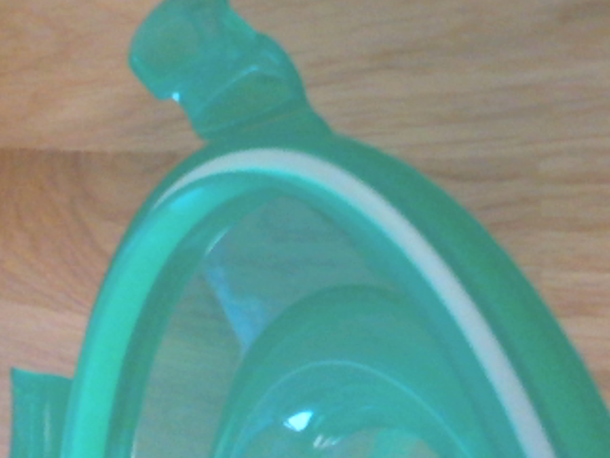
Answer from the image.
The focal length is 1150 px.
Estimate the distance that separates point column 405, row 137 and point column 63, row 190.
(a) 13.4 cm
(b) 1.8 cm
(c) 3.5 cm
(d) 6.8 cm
(a)
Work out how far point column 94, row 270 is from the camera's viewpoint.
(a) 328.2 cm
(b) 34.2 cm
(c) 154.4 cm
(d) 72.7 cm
(b)
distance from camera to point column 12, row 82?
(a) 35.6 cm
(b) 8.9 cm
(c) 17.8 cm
(a)
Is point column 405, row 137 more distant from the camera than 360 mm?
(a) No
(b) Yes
(a)
